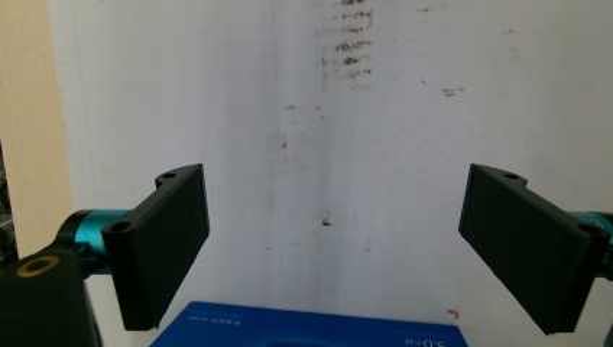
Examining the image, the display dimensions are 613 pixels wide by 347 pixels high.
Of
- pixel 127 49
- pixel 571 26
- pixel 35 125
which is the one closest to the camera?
pixel 571 26

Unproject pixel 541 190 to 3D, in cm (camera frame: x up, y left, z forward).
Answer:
(-1.3, -18.7, 24.9)

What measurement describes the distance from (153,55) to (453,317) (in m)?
0.346

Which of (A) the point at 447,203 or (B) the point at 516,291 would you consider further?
(A) the point at 447,203

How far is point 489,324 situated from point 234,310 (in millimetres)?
226

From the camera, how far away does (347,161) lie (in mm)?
263

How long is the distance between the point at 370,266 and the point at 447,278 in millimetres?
66

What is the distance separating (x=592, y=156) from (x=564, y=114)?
3.9 cm

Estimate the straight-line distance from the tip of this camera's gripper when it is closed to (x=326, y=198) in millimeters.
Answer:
157

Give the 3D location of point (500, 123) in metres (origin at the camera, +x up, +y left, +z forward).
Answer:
(0.039, -0.152, 0.244)

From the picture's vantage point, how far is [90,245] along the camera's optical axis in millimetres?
72

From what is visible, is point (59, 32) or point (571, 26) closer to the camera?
point (571, 26)

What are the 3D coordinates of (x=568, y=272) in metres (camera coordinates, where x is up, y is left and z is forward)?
(-0.021, -0.055, 0.066)

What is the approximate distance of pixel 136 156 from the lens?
0.286 meters

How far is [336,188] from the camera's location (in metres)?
0.268

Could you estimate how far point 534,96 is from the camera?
239 millimetres

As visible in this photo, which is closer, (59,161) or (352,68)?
(352,68)

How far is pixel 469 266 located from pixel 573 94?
0.156 m

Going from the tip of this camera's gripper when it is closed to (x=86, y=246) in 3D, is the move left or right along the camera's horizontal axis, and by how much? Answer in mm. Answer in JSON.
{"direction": "left", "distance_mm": 61}

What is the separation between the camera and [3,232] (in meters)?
1.122

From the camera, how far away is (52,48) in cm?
28.1

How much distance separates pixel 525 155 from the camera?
24.6 centimetres

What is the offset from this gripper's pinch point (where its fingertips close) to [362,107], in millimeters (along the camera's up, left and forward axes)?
(61, -35, 141)

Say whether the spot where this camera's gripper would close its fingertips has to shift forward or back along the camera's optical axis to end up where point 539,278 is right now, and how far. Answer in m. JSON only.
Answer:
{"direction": "back", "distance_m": 0.040}

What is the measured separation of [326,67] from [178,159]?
152 millimetres

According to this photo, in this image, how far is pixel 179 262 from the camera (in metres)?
0.084

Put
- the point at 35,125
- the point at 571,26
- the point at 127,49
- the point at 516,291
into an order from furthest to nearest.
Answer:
the point at 35,125 > the point at 127,49 > the point at 571,26 > the point at 516,291
